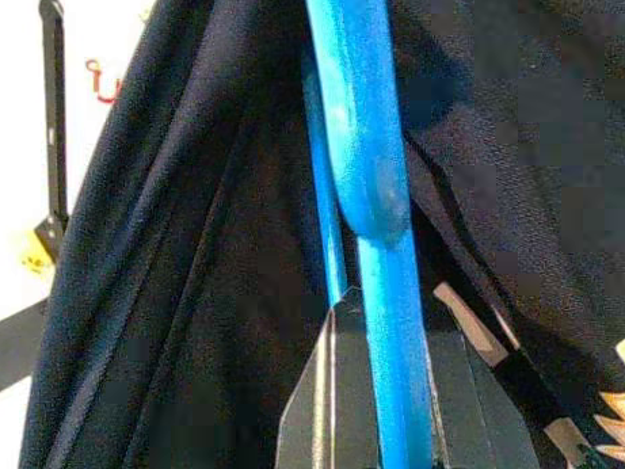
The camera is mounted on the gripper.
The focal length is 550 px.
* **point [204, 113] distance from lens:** 97 millimeters
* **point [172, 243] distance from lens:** 103 millimeters
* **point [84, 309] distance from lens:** 94 millimeters
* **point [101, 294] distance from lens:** 95 millimeters
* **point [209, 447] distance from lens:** 109 millimeters
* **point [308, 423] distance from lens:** 67 millimeters
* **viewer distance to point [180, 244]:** 105 millimeters
